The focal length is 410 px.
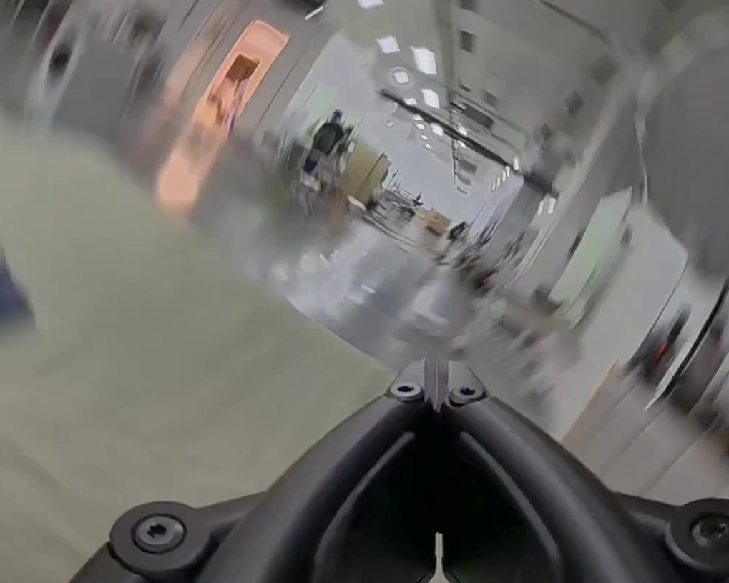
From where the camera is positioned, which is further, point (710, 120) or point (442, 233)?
point (442, 233)

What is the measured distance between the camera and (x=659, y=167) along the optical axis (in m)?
1.024

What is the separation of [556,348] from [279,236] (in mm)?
2895

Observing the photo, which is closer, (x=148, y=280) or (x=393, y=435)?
(x=393, y=435)

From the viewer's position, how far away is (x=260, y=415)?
0.754m

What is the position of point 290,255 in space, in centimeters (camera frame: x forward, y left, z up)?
(374.6, 69.0, 31.2)

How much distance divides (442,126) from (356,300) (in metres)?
4.645

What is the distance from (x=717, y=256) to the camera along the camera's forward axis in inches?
36.75

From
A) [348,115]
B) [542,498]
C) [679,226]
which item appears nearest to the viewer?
[542,498]

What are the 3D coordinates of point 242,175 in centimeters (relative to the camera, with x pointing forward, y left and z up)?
(503.2, 162.8, 142.7)

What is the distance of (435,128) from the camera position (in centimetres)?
699.9

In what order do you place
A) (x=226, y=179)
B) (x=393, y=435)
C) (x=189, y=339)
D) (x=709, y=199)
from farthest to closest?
(x=226, y=179), (x=709, y=199), (x=189, y=339), (x=393, y=435)

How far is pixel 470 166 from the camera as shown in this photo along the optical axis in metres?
7.049

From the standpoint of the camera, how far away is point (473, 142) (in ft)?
22.775

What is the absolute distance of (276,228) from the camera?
4.141 meters

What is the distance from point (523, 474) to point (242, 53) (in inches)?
331.12

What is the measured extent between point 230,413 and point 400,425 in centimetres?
68.6

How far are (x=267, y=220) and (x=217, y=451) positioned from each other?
3.780 metres

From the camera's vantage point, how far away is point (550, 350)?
3523 millimetres

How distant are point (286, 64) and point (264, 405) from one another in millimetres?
7513

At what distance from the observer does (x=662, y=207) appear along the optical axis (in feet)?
3.494

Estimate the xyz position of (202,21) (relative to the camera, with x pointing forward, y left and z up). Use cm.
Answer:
(635.6, 343.7, 494.6)

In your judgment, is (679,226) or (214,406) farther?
(679,226)
